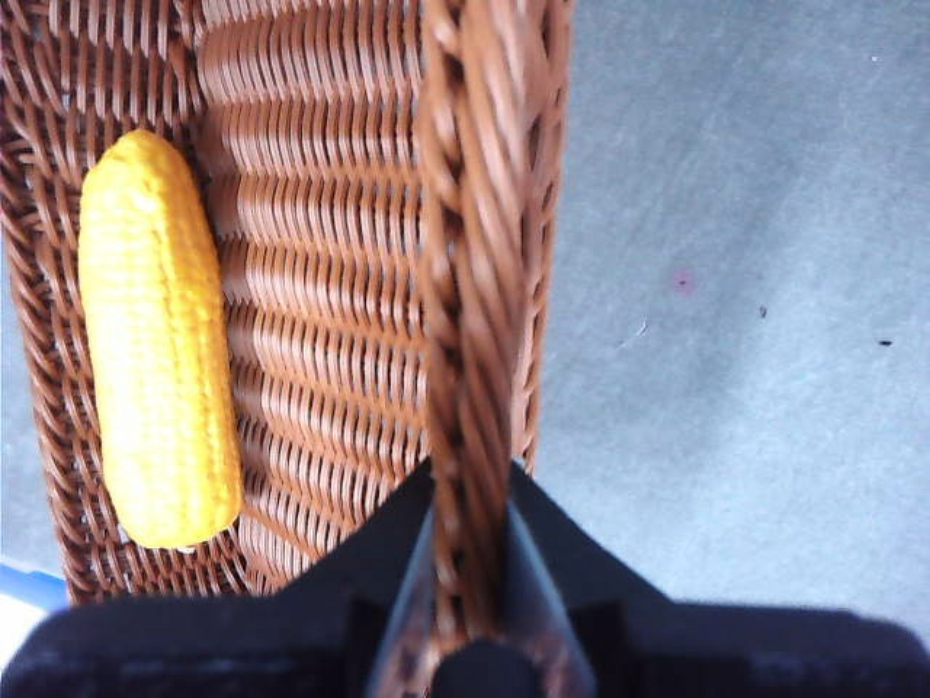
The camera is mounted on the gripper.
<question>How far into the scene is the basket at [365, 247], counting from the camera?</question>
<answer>0.189 m.</answer>
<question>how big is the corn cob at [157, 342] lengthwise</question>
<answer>0.141 m.</answer>
